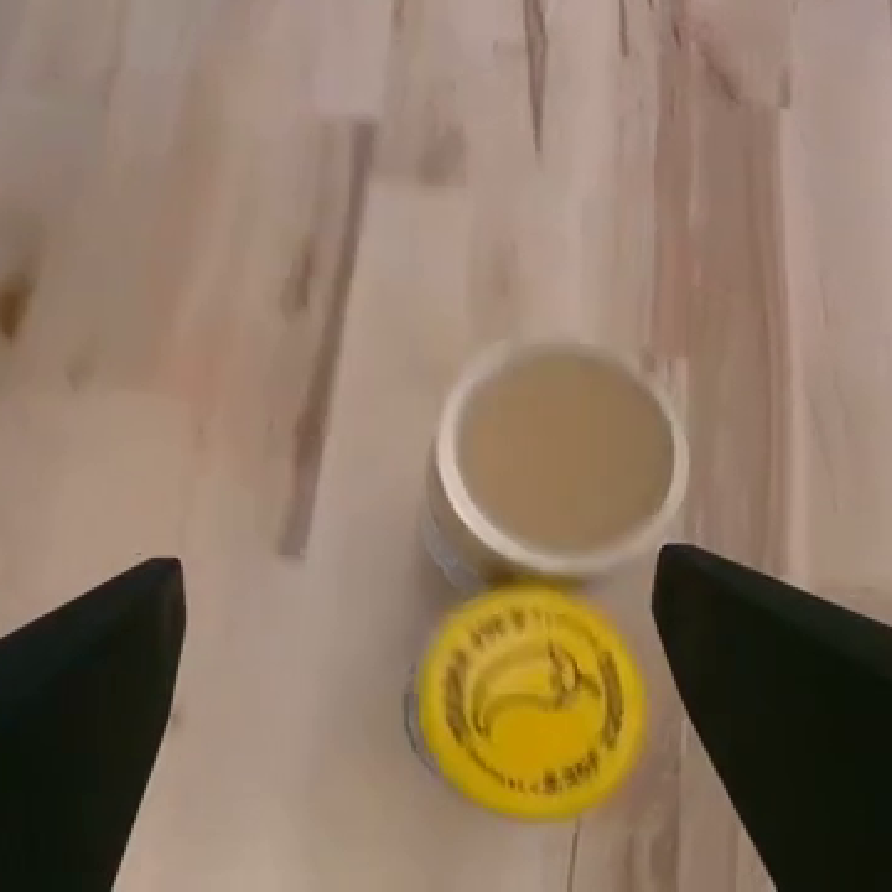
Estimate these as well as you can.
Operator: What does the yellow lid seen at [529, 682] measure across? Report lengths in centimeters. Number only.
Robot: 4.8
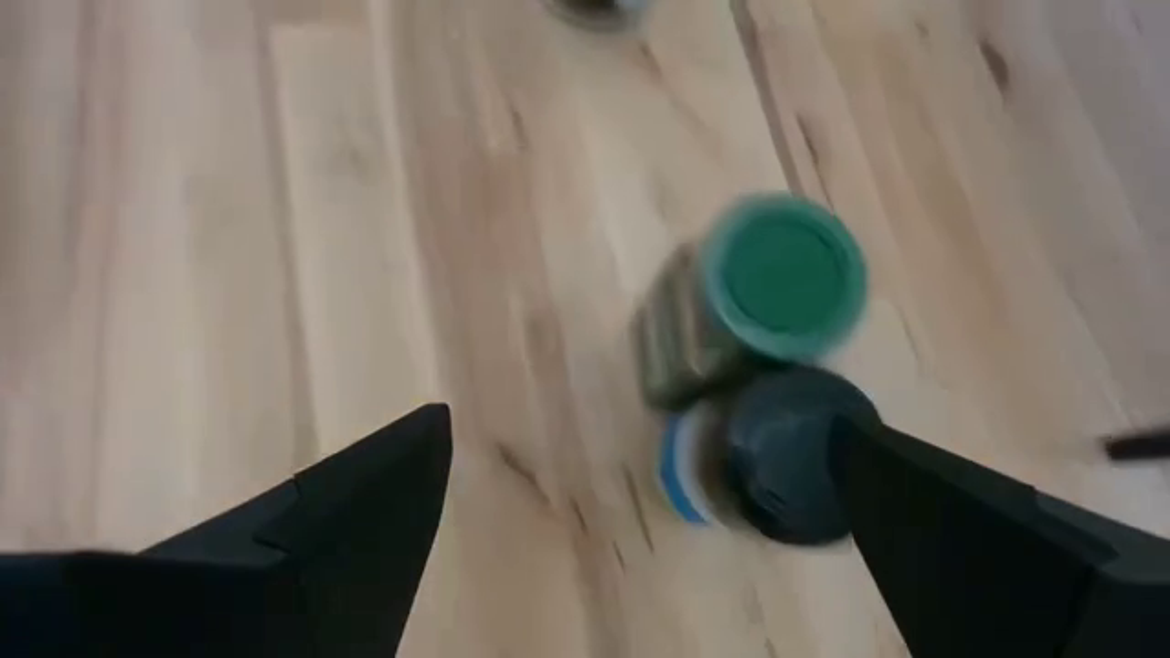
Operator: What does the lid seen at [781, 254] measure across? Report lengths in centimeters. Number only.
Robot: 4.3
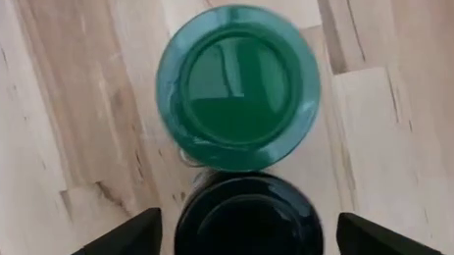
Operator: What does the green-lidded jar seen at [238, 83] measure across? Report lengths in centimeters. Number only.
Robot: 4.3
